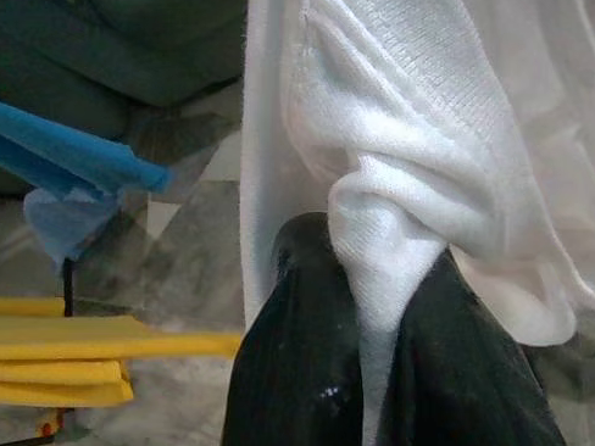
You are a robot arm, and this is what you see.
Please identify which of the surface at x=15, y=138 and the surface at x=121, y=423 is nearest the camera. Use a full sentence. Of the surface at x=15, y=138 and the surface at x=121, y=423, the shallower in depth is the surface at x=15, y=138.
Depth of the surface at x=155, y=266 from the viewer? Use a full sentence. Measured from the camera, the surface at x=155, y=266 is 1.101 meters away.
distance camera the surface at x=420, y=165
Use a full sentence. From the lens, the surface at x=420, y=165 is about 0.072 meters away.
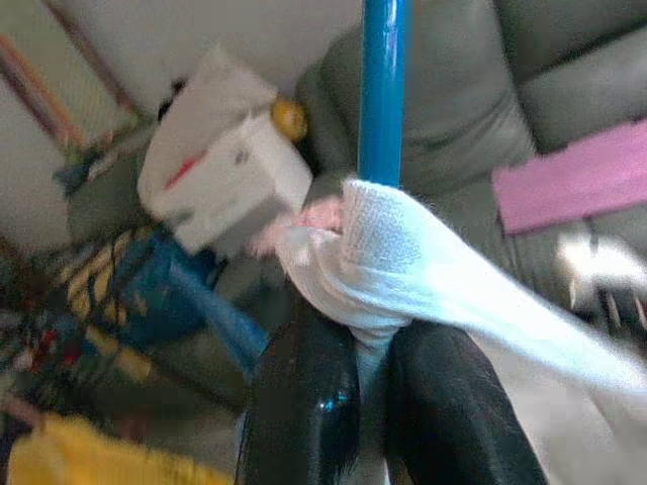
Please identify which of the surface at x=127, y=273 and the surface at x=293, y=363 is nearest the camera. Use a full sentence. Of the surface at x=127, y=273 and the surface at x=293, y=363, the shallower in depth is the surface at x=293, y=363.
Depth of the surface at x=482, y=266 from the viewer? Use a full sentence. Measured from the camera, the surface at x=482, y=266 is 0.078 meters away.
distance camera the surface at x=406, y=280
Use a full sentence. From the lens, the surface at x=406, y=280 is about 0.067 meters away.
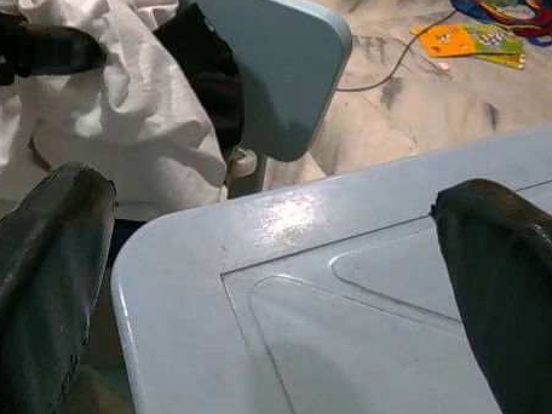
Please identify which of the surface at x=332, y=211 and the surface at x=501, y=311 is nearest the camera. Use a full sentence. Of the surface at x=332, y=211 and the surface at x=501, y=311, the shallower in depth is the surface at x=501, y=311.
Depth of the surface at x=172, y=327 from the viewer? Use a full sentence. Measured from the camera, the surface at x=172, y=327 is 0.162 meters away.
distance camera the surface at x=292, y=33
Use a full sentence. From the lens, the surface at x=292, y=33 is about 0.472 meters away.
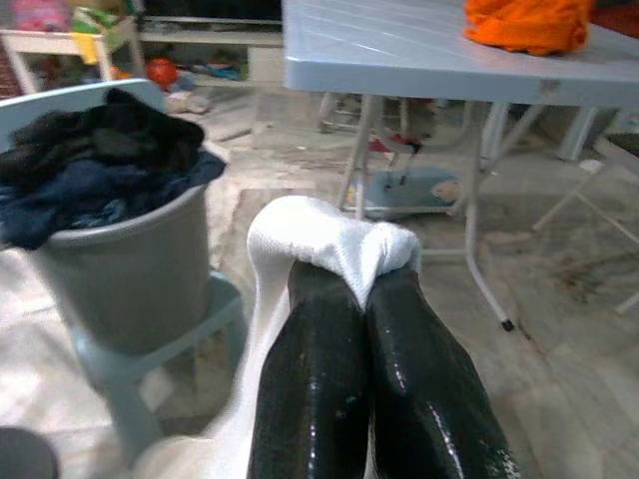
Please identify which of the surface at x=216, y=276 and the surface at x=123, y=178 is nearest the camera. Use a full sentence. Of the surface at x=216, y=276 and the surface at x=123, y=178, the shallower in depth is the surface at x=123, y=178.
Depth of the surface at x=603, y=316 from the viewer? Use a full sentence. Measured from the camera, the surface at x=603, y=316 is 1.215 meters away.
distance camera the surface at x=524, y=334
Use a full sentence. From the lens, the surface at x=524, y=334 is about 1.145 meters away.
